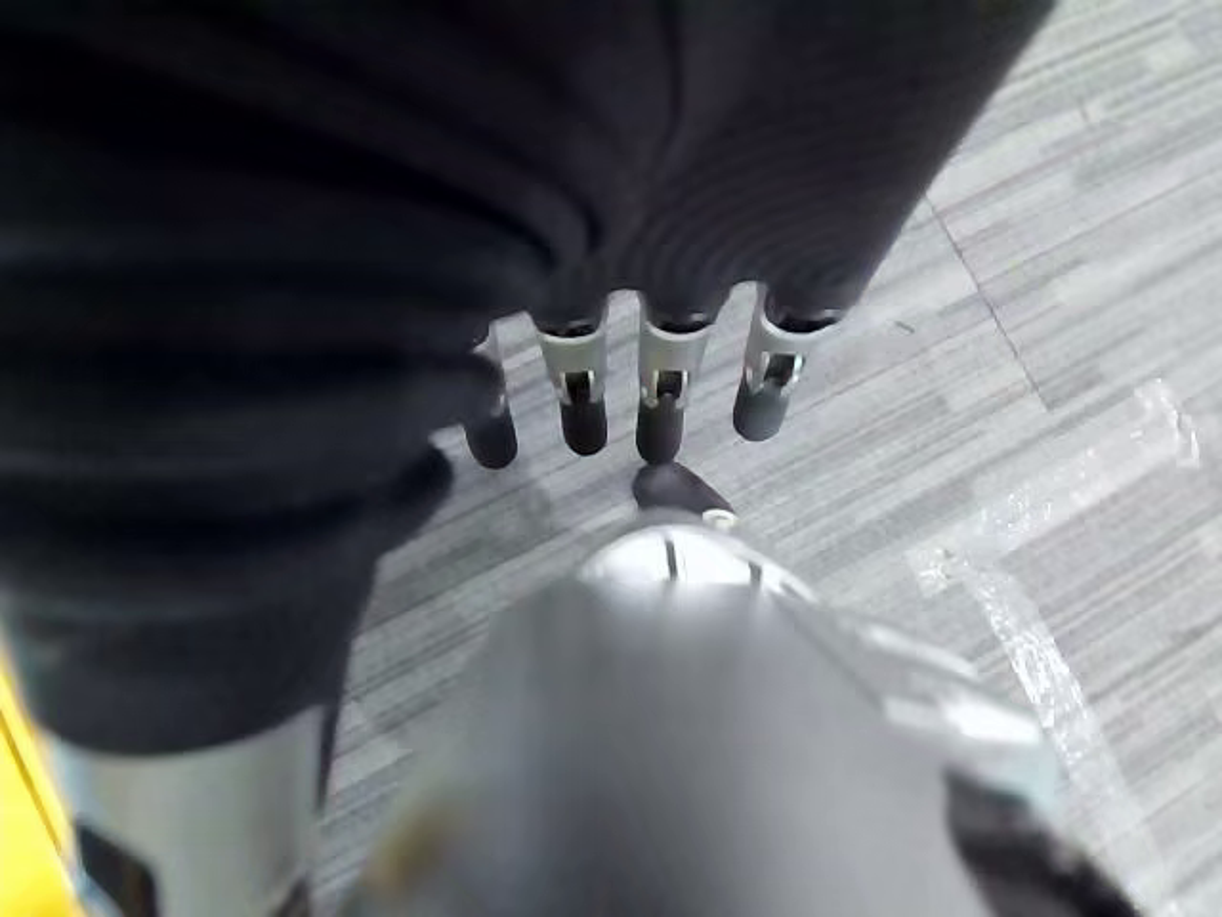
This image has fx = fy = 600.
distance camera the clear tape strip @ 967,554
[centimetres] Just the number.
60.0
